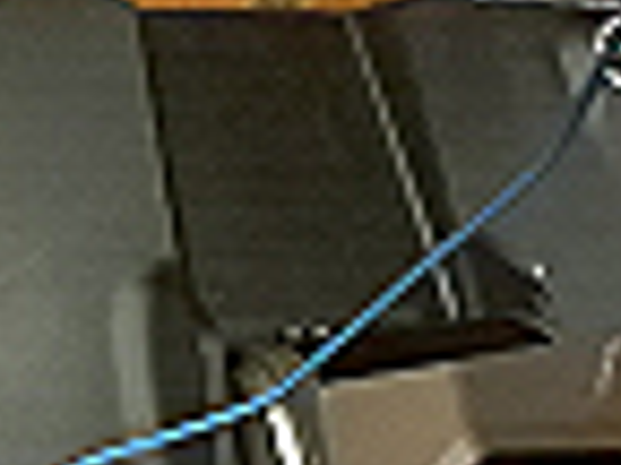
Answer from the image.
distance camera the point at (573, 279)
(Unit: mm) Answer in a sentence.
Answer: Measured from the camera, the point at (573, 279) is 554mm away.
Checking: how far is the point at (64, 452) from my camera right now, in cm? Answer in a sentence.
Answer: Relative to the camera, the point at (64, 452) sits at a depth of 37.5cm.
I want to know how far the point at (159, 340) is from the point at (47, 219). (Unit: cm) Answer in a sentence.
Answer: The point at (47, 219) lies at a distance from the point at (159, 340) of about 9.1cm.
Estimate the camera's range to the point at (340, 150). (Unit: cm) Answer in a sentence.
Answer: From the lens, the point at (340, 150) is about 54.5cm away.
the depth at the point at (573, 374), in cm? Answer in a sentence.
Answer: The point at (573, 374) sits 25.6cm from the camera.
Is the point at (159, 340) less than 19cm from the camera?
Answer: Nope
